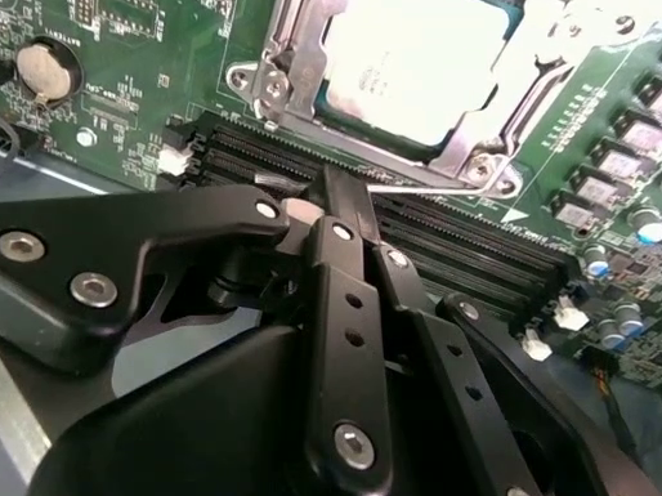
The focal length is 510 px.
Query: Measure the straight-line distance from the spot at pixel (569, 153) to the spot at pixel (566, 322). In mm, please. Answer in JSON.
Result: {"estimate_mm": 59}
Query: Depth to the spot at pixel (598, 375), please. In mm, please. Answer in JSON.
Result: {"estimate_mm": 217}
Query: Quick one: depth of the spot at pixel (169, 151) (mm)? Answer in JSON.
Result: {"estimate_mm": 167}
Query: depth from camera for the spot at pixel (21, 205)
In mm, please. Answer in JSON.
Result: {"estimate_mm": 78}
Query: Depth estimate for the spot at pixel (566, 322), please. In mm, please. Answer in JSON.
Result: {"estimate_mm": 183}
